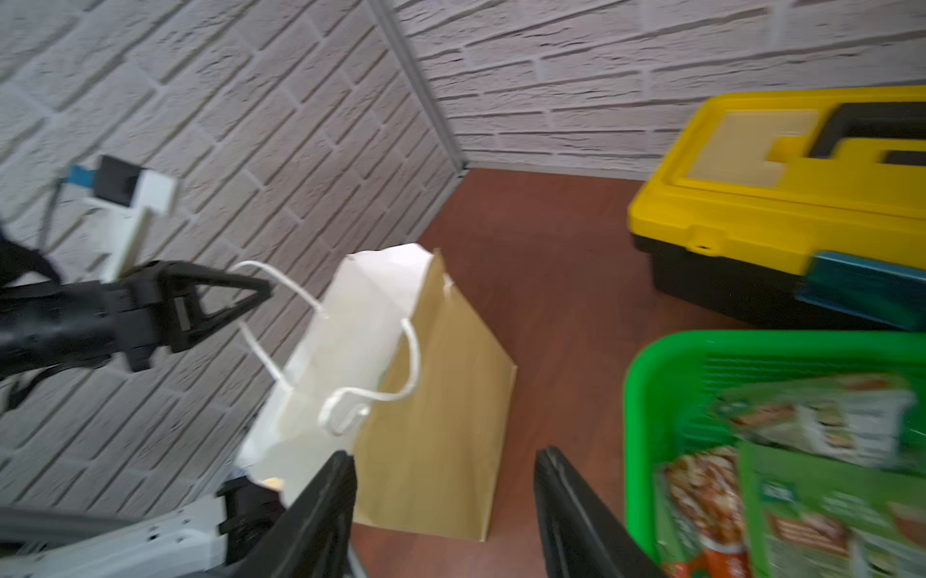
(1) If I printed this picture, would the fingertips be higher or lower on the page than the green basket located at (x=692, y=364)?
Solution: lower
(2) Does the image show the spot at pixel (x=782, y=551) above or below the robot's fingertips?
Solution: below
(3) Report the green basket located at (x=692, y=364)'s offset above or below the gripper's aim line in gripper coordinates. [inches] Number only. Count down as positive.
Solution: 4.2
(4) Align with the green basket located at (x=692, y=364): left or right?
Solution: right
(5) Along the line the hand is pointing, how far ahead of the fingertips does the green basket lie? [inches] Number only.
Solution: 6.9
